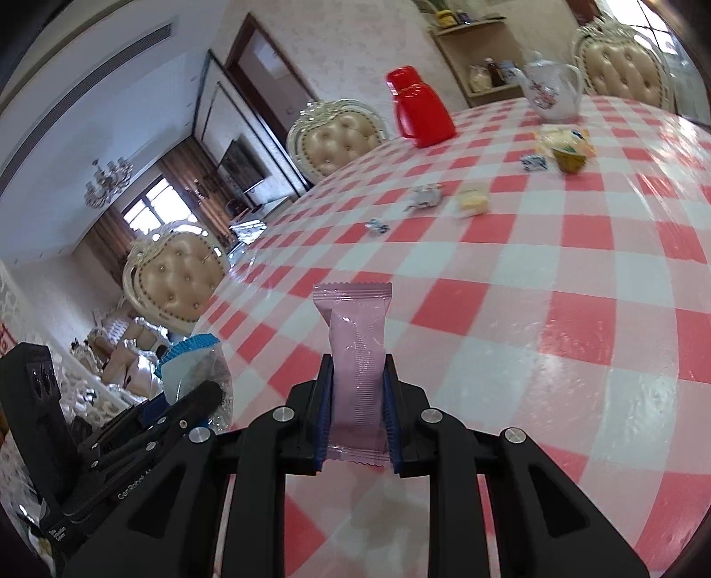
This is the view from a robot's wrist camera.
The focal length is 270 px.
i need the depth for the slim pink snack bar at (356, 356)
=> about 0.112 metres
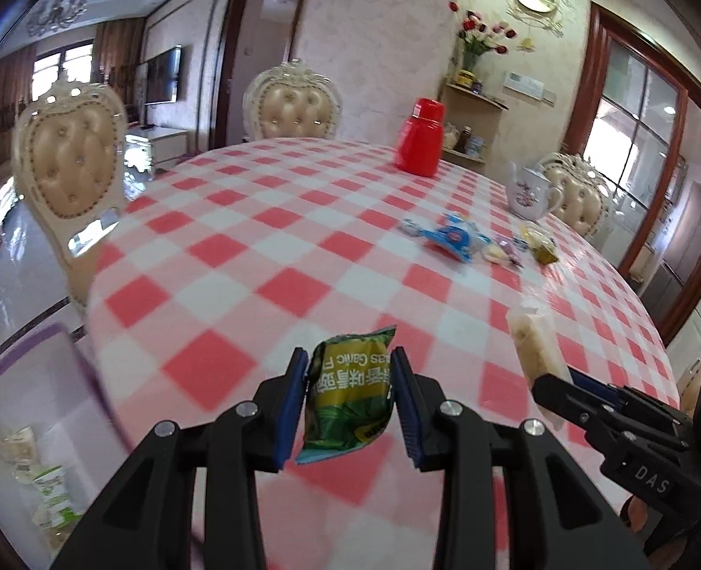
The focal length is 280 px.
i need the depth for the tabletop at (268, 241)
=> about 0.331 metres
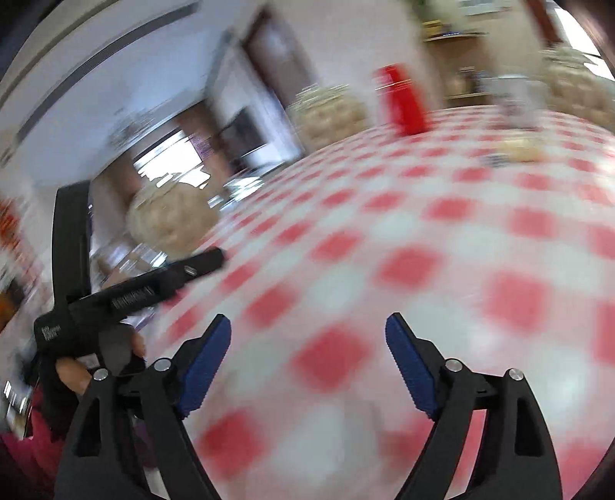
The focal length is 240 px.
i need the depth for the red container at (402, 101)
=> about 0.556 metres
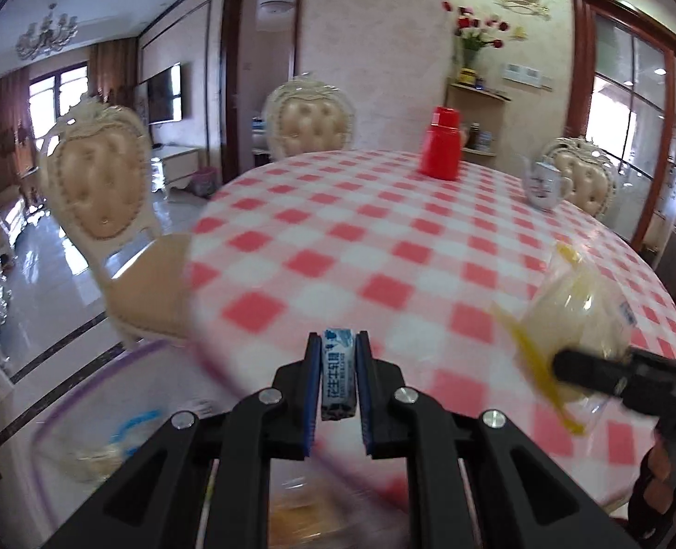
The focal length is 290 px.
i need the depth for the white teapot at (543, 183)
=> about 0.677 metres
